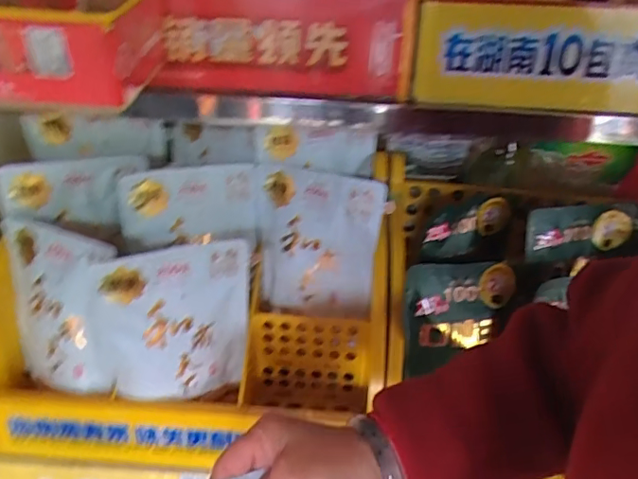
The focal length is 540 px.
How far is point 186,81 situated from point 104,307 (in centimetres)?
26.2

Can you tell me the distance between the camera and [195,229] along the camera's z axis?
67.9 cm

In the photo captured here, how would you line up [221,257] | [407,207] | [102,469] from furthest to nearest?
[407,207], [102,469], [221,257]

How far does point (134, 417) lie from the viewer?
634 mm

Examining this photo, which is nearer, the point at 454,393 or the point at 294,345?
the point at 454,393

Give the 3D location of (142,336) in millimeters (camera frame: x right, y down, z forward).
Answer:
(-199, 109, 606)

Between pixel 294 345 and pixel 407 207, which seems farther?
pixel 407 207

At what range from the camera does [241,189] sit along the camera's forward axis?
69.0 cm

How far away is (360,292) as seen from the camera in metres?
0.710

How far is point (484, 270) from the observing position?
2.098ft

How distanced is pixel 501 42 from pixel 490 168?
430mm

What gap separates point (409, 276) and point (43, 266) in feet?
1.400

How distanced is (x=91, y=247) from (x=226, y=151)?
222 mm

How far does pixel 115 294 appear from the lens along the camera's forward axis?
1.883ft

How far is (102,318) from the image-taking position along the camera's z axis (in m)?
0.593

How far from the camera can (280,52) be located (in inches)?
18.31

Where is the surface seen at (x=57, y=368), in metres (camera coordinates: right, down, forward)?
(-0.317, 0.156, 0.650)

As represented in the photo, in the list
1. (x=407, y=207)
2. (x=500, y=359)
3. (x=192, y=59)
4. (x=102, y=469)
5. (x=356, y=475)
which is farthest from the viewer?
(x=407, y=207)

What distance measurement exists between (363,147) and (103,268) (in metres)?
0.352

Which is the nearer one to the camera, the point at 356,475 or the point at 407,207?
the point at 356,475

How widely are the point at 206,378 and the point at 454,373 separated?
0.365 m

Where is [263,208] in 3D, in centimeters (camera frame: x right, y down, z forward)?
(-7.1, -4.0, 69.3)

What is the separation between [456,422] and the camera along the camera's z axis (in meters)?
0.369
